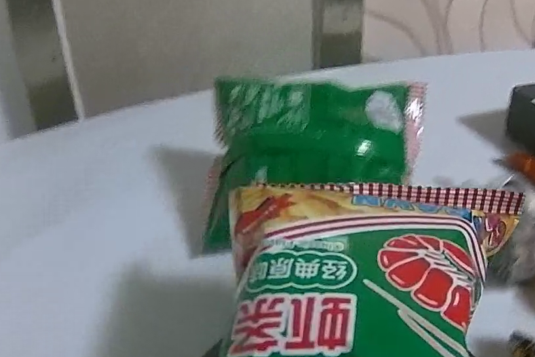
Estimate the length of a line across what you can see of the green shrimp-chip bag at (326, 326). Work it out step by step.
Real span ≈ 5.2 cm
Edges: (233, 315), (467, 343)
Apparent span = √((467 - 233)² + (343 - 315)²) = 236 px
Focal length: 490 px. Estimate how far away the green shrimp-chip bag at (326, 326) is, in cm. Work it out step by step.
Distance from the camera = focal length · real span / apparent span = 490 · 5.2 / 236 = 10.8 cm
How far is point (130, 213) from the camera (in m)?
0.30
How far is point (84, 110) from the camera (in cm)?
47.4
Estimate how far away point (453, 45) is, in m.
0.67
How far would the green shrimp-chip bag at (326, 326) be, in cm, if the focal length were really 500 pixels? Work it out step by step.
Distance from the camera = focal length · real span / apparent span = 500 · 5.2 / 236 = 11.0 cm
